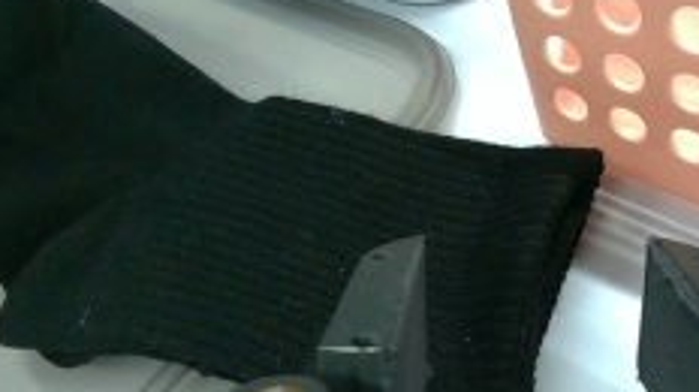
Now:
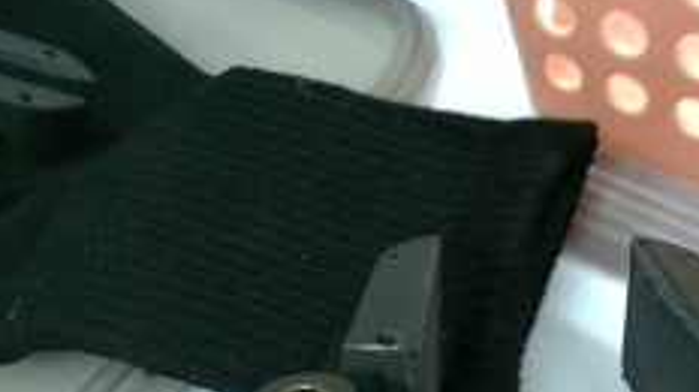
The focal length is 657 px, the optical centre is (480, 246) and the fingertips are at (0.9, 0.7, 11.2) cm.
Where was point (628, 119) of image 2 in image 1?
[629, 146]
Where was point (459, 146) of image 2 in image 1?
[479, 171]
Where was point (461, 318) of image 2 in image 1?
[483, 324]
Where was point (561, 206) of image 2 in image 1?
[571, 224]
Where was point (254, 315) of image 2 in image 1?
[298, 321]
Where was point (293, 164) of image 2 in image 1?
[329, 186]
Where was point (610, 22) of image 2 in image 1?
[611, 62]
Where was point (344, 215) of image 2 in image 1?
[377, 233]
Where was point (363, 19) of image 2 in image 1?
[387, 54]
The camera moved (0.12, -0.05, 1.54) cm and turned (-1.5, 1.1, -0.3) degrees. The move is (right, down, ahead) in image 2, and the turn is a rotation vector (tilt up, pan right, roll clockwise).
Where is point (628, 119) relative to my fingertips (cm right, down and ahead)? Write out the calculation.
In image 1: (629, 146)
Lens distortion: small, but the parallax is too slight for a reliable depth
Depth by eye ≈ 13.6 cm
Right of the camera = (x − centre x) × depth / focal length = (628 − 480) × 13.6 / 657 = 3.1 cm
Down from the camera = (y − centre y) × depth / focal length = (119 − 246) × 13.6 / 657 = -2.6 cm
Offset = (right, down, depth) − fingertips = (3.1, -2.6, 13.6) − (0.9, 0.7, 11.2) = (2.2, -3.3, 2.4) cm
Would the fingertips close on that exact spot? no
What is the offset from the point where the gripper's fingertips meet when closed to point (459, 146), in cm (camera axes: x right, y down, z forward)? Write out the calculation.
In image 1: (479, 171)
Lens distortion: small
Without the rotation = (479, 171) rotated by (1.5, -1.1, 0.3) degrees = (467, 153)
Disparity in x = 467 − 459 = 8 px, too small to triangulate
Depth by eye ≈ 13.4 cm
Right of the camera = (x − centre x) × depth / focal length = (459 − 480) × 13.4 / 657 = -0.4 cm
Down from the camera = (y − centre y) × depth / focal length = (146 − 246) × 13.4 / 657 = -2.0 cm
Offset = (right, down, depth) − fingertips = (-0.4, -2.0, 13.4) − (0.9, 0.7, 11.2) = (-1.3, -2.7, 2.2) cm
Would the fingertips close on that exact spot? no
